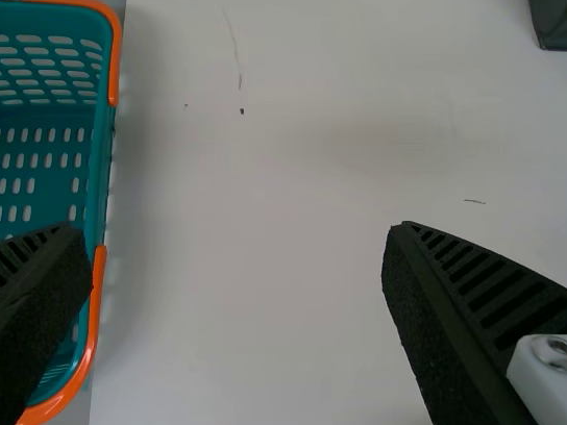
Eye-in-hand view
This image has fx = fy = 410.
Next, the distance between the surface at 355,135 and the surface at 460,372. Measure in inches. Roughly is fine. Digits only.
15
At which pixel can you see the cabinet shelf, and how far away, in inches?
no cabinet shelf in view
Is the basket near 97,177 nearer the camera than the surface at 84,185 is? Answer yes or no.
yes
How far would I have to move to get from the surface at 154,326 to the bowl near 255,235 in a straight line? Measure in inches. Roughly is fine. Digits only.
not in the image
